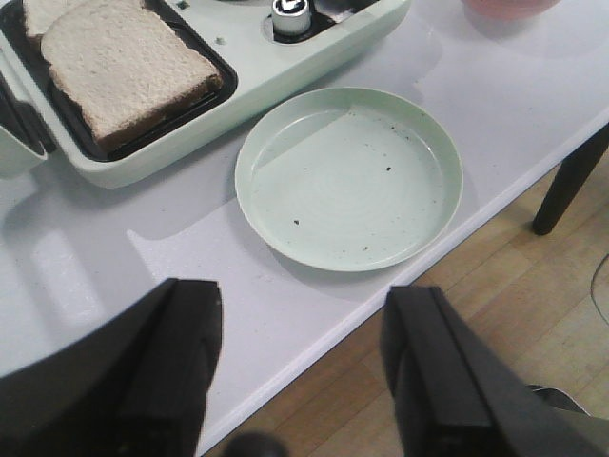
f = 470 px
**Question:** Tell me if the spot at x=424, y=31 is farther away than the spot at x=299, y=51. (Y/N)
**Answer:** Y

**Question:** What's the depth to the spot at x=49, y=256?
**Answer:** Close to 37.4 cm.

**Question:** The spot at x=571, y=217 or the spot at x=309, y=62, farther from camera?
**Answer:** The spot at x=571, y=217 lies farther out.

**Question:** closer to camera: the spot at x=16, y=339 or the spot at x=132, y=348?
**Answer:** The spot at x=132, y=348 sits closer.

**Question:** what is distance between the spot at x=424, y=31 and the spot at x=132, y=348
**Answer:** I get 48.8 cm.

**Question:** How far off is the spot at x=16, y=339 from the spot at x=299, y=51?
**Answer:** Best guess: 31.2 cm.

